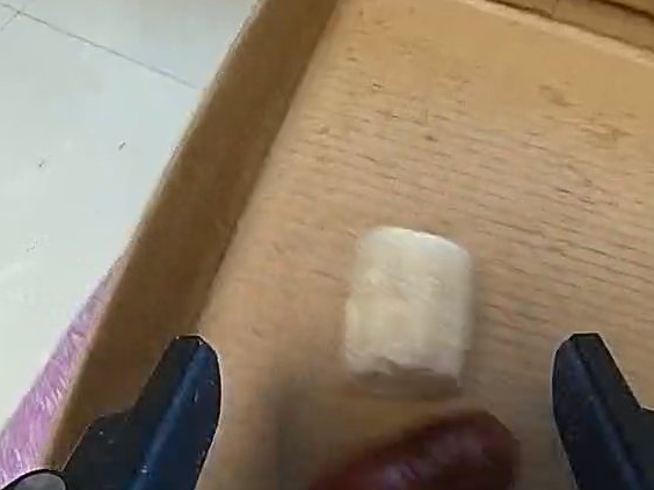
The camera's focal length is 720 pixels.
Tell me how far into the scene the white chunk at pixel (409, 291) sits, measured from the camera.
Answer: Around 6 inches
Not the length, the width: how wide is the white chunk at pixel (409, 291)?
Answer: Around 1 inch
